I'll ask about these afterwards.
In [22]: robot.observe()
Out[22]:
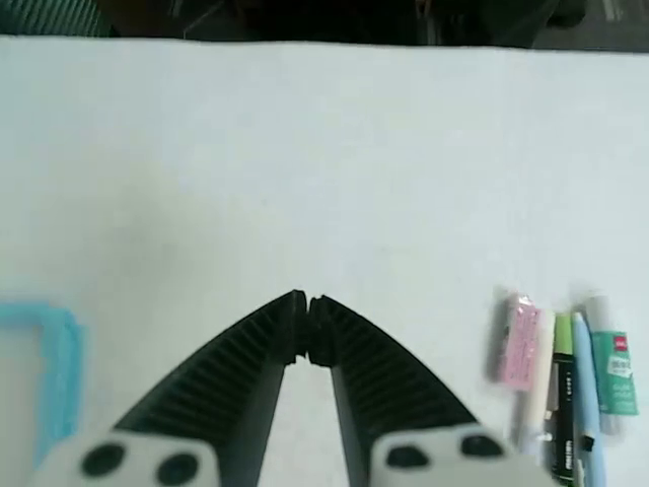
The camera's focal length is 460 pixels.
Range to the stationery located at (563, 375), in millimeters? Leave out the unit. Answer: 293
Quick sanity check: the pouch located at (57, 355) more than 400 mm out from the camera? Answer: No
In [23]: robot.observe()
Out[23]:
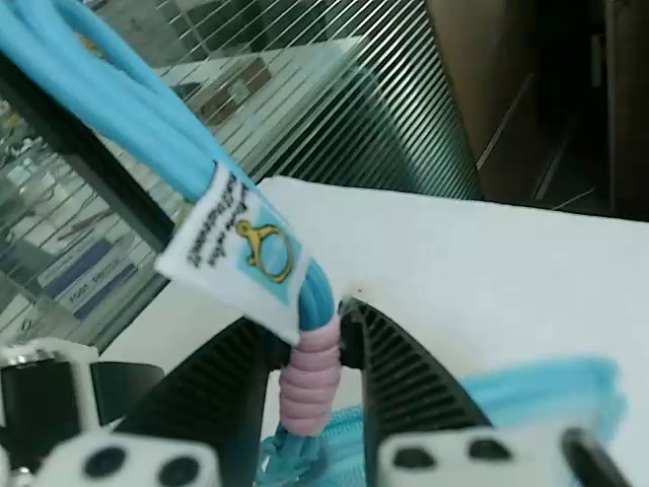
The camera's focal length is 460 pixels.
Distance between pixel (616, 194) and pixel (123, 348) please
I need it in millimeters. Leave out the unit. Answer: 1447
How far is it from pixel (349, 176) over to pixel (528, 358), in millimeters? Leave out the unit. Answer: 773
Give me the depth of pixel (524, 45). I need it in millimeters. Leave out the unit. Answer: 1626
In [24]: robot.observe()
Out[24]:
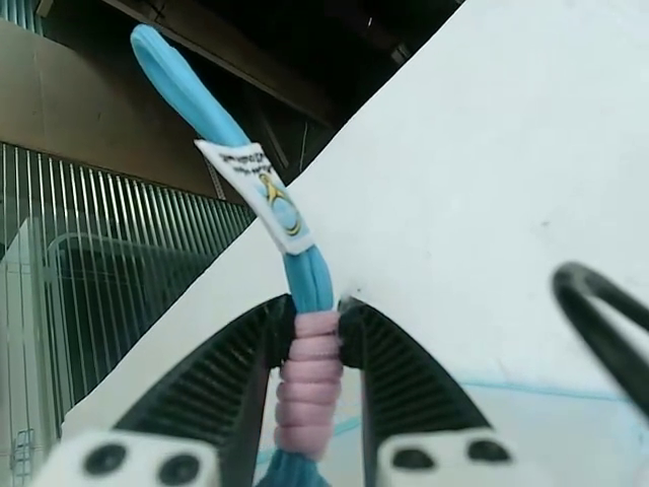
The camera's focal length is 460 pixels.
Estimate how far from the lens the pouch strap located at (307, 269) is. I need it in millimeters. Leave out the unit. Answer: 133
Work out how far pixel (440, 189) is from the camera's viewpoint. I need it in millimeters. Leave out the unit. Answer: 360
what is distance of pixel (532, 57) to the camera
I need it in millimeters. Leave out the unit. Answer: 332
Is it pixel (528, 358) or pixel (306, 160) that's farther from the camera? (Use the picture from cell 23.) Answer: pixel (306, 160)
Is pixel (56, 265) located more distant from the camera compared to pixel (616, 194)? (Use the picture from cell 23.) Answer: No
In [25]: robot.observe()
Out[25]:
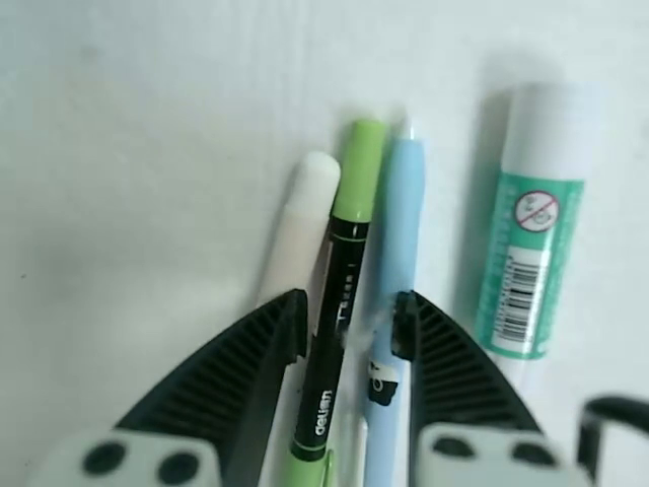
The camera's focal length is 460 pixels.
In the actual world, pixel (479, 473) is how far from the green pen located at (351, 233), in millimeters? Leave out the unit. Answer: 86
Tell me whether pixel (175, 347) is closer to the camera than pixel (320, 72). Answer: No
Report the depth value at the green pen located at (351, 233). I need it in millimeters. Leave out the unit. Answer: 146
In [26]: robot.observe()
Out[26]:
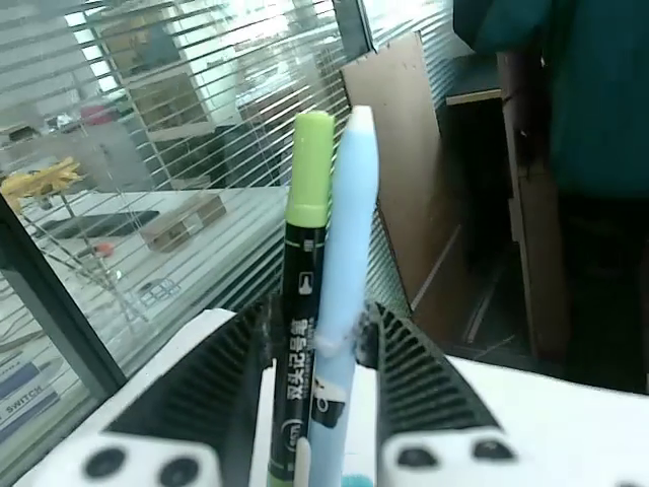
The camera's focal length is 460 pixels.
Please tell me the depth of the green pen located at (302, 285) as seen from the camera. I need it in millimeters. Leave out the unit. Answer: 132
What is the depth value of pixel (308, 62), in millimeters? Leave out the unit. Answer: 1120
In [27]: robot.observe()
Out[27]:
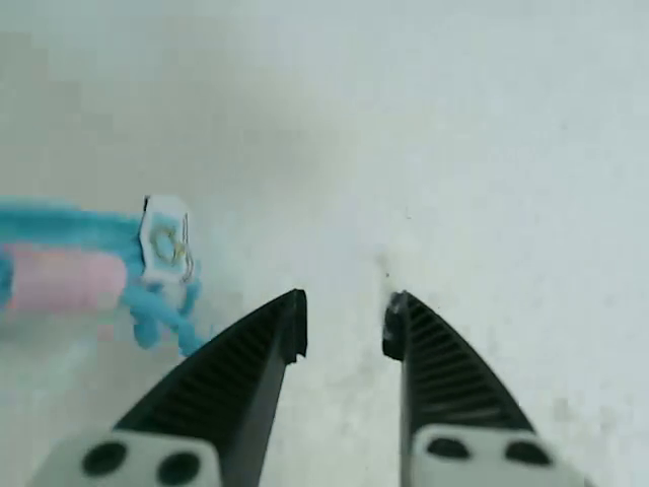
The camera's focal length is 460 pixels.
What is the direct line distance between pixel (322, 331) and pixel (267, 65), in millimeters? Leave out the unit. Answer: 140
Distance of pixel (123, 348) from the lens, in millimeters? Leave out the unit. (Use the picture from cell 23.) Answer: 595
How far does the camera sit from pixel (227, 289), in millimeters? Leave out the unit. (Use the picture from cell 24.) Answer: 507
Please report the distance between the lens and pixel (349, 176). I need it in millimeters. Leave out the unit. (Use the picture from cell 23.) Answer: 1107
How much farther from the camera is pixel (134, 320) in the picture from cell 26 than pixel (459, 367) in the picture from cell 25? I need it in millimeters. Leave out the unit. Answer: 692
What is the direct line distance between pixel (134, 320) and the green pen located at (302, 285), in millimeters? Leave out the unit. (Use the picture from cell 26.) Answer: 752
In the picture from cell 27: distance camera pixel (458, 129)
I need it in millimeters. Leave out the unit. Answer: 229
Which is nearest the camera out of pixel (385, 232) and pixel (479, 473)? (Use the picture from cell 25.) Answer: pixel (479, 473)
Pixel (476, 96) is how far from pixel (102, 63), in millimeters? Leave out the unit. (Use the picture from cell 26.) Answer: 1281
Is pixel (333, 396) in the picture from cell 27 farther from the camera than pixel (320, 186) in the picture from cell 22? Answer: No
